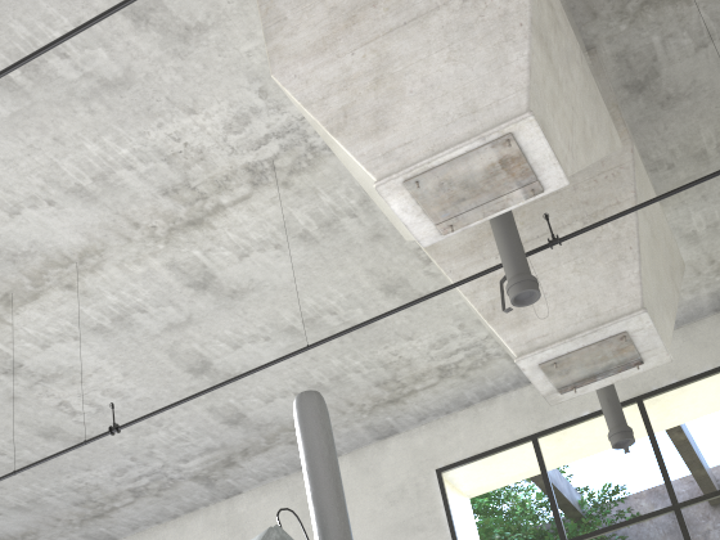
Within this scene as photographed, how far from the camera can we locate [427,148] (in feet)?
23.2

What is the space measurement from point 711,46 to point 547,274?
2.96 metres

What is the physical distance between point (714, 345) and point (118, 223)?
316 inches

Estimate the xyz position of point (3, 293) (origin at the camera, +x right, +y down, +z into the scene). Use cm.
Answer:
(-379, 25, 1193)

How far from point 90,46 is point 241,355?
5237mm

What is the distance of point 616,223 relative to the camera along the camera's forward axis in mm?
9638

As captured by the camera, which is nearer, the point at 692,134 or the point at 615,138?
the point at 615,138

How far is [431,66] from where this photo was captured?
7.36 metres

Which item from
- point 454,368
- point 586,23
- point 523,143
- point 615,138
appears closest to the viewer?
point 523,143

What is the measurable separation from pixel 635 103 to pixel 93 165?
17.3 feet

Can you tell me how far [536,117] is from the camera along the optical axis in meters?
6.86

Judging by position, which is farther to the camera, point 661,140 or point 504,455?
point 504,455

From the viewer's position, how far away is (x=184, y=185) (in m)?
11.1

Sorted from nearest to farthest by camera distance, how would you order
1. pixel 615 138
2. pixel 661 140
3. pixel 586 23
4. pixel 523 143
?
pixel 523 143
pixel 615 138
pixel 586 23
pixel 661 140

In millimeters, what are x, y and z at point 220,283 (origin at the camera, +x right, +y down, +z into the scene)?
(-1544, 155, 12506)

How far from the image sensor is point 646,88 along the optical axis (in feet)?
36.7

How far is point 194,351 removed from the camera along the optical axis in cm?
1353

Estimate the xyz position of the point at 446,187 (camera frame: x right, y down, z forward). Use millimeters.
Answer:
(542, -512, 7188)

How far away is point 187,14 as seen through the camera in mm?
9416

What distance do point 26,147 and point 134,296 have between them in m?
2.60

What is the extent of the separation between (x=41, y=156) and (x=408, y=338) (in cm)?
551

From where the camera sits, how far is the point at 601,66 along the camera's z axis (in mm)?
10469

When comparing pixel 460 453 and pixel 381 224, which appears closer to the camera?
pixel 381 224
